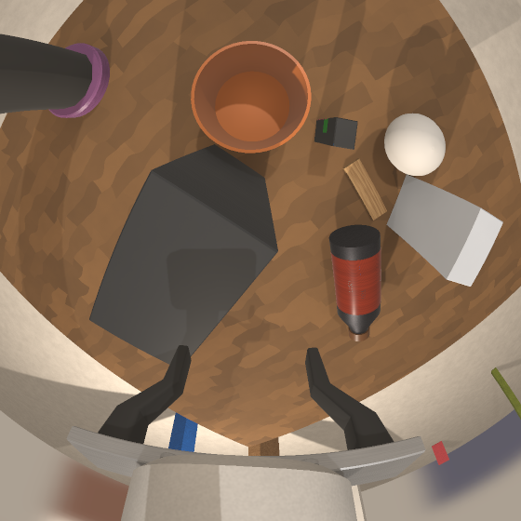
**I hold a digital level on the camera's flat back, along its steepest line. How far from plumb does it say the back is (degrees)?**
62

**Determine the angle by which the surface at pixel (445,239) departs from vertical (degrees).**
0

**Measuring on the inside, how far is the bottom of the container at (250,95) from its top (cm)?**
9

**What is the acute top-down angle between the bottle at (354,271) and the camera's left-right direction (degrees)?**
77

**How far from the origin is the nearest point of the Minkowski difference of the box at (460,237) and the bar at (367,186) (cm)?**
1

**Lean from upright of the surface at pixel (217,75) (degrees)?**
2

